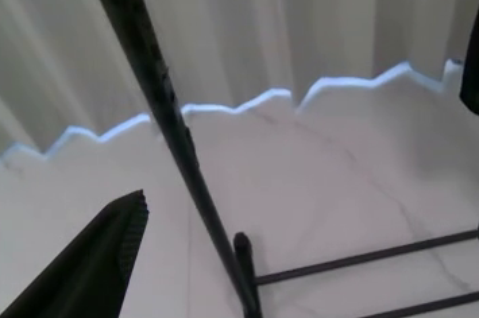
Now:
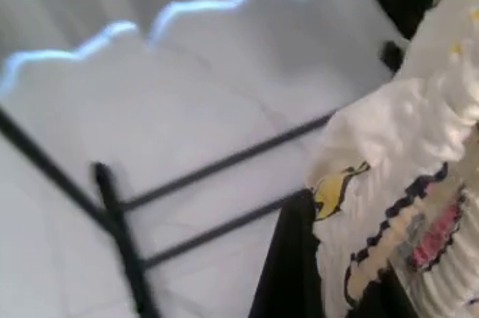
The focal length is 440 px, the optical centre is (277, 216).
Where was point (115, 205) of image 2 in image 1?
[252, 277]
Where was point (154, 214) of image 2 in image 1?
[284, 295]
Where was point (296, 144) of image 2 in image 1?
[433, 255]
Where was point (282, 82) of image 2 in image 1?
[424, 191]
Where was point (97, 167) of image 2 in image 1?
[239, 237]
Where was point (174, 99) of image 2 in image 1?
[319, 187]
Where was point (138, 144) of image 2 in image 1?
[279, 223]
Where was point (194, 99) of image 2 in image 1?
[338, 190]
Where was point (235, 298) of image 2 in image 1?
out of view
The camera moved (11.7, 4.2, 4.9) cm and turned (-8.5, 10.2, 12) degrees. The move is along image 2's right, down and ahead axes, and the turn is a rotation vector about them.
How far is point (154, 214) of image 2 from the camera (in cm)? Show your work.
In image 1: (284, 295)
Lens distortion: small
Corrected for the turn = (284, 295) rotated by (8.5, -10.2, -12) degrees = (215, 235)
Disparity in x = 215 − 154 = 61 px
Pixels from centre = 215 − 277 = -62 px
Depth = (focal length × move right − pixels from centre × move ahead) / disparity = (440 × 11.7 − (-62) × 4.9) / 61 = (5148 − (-303.8)) / 61 = 5451.8 / 61 = 89.4 cm
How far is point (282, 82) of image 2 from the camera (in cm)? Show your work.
In image 1: (424, 191)
Lens distortion: small
Corrected for the turn = (424, 191) rotated by (8.5, -10.2, -12) degrees = (329, 105)
Disparity in x = 329 − 282 = 47 px
Pixels from centre = 329 − 277 = 52 px
Depth = (focal length × move right − pixels from centre × move ahead) / disparity = (440 × 11.7 − 52 × 4.9) / 47 = (5148 − 254.8) / 47 = 4893.2 / 47 = 104.1 cm
